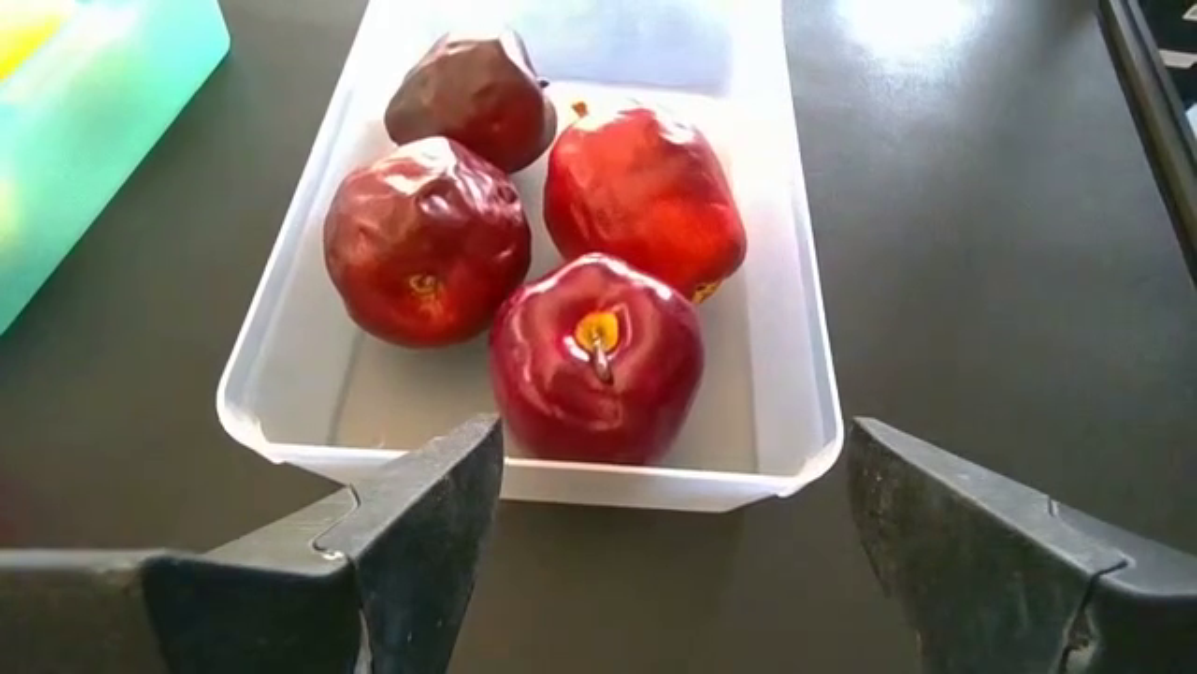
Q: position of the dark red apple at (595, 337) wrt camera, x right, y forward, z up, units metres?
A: [-0.002, 0.178, 0.002]
